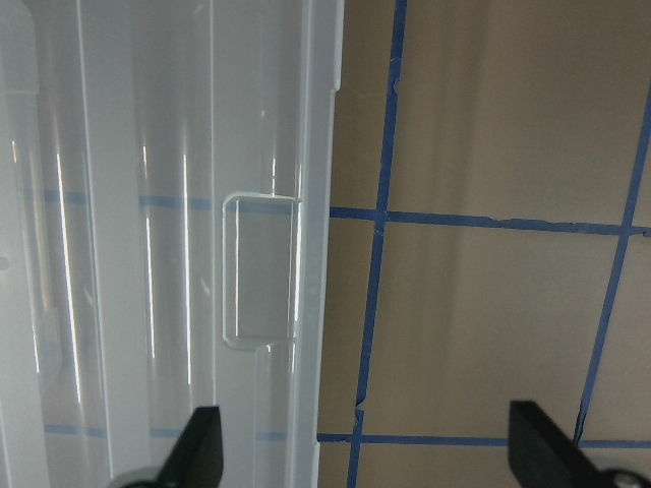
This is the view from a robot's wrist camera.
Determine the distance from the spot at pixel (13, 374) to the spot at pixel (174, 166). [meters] Looks like 0.261m.
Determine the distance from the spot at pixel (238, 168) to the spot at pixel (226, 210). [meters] Looks like 0.040m.
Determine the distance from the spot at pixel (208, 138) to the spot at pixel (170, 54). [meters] Looks like 0.074m.
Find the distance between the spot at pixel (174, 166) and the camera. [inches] It's roughly 16.4in from the lens.
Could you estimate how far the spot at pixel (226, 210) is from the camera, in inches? It's about 16.9in away.
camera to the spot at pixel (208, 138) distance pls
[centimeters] I'd say 41.3cm.
